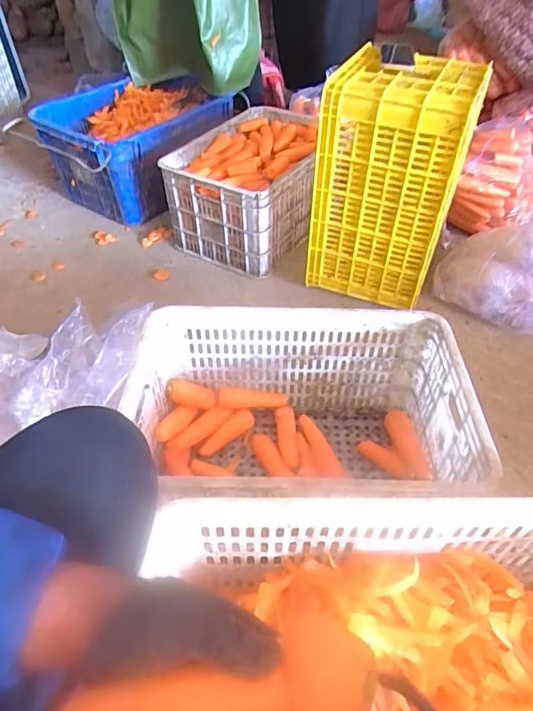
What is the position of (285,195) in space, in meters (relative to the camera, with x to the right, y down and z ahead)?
(0.052, -0.434, 1.292)

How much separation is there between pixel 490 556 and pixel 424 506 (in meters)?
0.161

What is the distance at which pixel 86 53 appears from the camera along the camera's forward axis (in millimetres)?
2238

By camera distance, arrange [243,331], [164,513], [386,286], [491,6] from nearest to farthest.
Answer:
[164,513] → [243,331] → [386,286] → [491,6]

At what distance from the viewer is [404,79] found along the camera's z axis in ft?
3.195

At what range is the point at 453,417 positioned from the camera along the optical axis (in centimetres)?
75.9

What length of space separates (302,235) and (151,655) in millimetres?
1302

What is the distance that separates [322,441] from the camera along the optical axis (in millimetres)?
901

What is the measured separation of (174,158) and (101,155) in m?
0.208

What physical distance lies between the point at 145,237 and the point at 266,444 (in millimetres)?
839

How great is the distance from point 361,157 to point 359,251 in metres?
0.229

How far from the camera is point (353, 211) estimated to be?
112.0 centimetres

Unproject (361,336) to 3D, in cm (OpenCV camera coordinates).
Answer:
(17.3, -3.5, 87.1)

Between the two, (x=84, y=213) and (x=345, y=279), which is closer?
(x=345, y=279)

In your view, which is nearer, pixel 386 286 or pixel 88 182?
pixel 386 286

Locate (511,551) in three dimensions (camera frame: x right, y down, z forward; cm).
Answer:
(31.6, 25.3, 61.4)

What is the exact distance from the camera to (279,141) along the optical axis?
4.619ft

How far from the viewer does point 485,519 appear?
1.806ft

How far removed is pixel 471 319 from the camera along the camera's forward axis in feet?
4.067

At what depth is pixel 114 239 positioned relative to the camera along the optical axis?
1.477m

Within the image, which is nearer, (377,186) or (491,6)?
(377,186)

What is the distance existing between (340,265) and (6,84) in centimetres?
178.2

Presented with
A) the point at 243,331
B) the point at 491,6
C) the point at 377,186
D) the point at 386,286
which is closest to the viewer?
the point at 243,331
